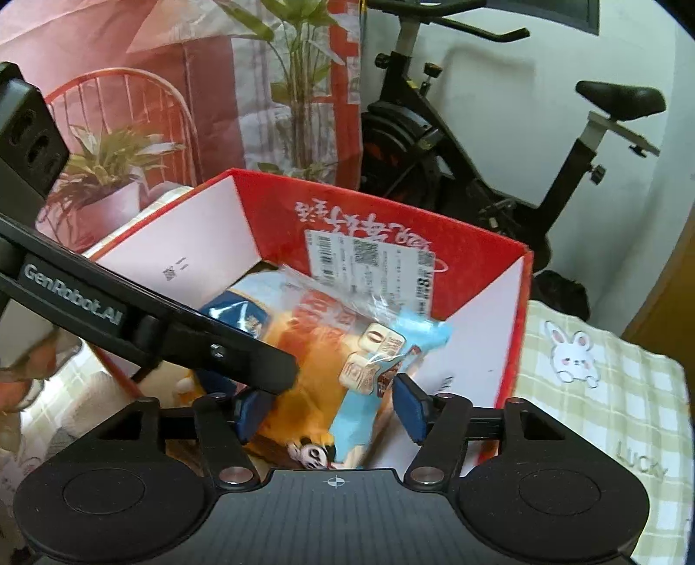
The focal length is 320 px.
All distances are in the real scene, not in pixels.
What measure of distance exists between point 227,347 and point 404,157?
39.06 inches

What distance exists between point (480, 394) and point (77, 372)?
0.396 meters

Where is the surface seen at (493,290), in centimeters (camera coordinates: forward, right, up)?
(23.2, 12.5, 1.1)

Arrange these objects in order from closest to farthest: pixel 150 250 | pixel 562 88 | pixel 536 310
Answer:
1. pixel 150 250
2. pixel 536 310
3. pixel 562 88

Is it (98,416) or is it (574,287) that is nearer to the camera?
(98,416)

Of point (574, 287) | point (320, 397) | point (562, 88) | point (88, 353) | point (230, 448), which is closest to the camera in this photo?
point (230, 448)

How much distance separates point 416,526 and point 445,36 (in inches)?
52.08

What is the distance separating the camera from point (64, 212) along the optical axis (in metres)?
0.441

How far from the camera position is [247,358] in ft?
0.331

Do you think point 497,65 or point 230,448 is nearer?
point 230,448

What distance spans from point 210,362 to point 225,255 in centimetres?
27.0

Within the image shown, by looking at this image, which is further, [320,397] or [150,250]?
[150,250]

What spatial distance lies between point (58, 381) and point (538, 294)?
1.163m

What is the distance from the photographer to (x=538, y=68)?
0.669m

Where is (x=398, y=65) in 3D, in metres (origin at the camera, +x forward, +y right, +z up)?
(0.770, 0.196, 0.717)

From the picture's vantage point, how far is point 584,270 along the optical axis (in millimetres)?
929

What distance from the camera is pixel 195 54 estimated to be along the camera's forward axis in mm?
462

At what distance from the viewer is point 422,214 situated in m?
0.243

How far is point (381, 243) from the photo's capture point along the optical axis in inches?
11.01

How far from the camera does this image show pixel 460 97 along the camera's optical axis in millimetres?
929

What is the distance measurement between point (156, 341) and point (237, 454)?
0.043m

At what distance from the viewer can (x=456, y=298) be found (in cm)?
27.0

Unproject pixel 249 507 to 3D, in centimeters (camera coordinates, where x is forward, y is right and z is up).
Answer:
(4.7, -1.5, -3.6)
